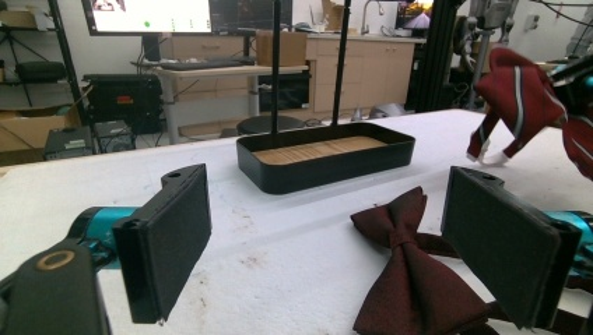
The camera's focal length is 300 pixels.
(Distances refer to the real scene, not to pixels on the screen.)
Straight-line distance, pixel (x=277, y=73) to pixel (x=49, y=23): 2812mm.
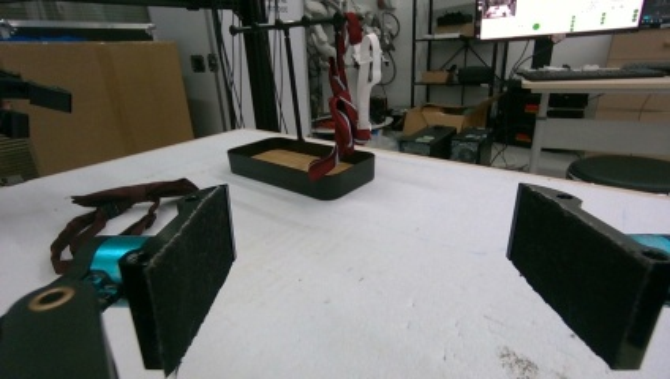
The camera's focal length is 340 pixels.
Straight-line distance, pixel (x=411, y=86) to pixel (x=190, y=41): 1947mm.
